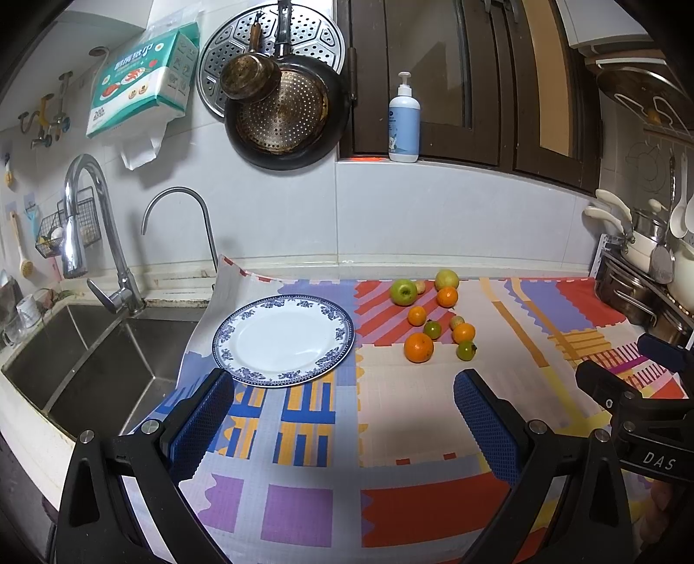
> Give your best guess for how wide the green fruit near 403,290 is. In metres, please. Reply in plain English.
From the image, the width of the green fruit near 403,290 is estimated at 0.048 meters.
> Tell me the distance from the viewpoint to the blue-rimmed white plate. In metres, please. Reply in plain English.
In camera coordinates, the blue-rimmed white plate has a depth of 0.392 meters.
